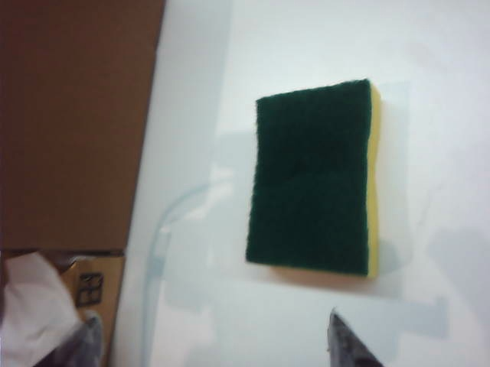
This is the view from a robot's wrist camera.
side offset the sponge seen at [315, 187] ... right by 0.043 meters
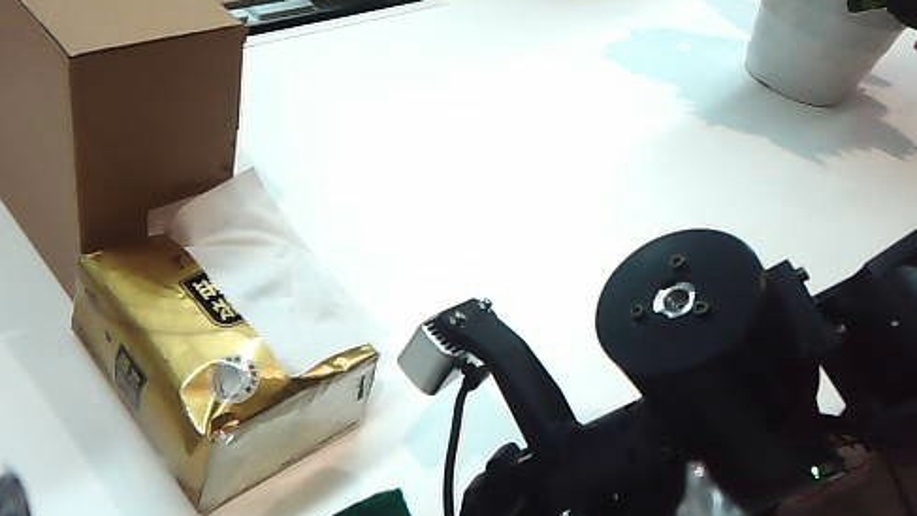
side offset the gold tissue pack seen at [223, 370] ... left by 0.093 meters
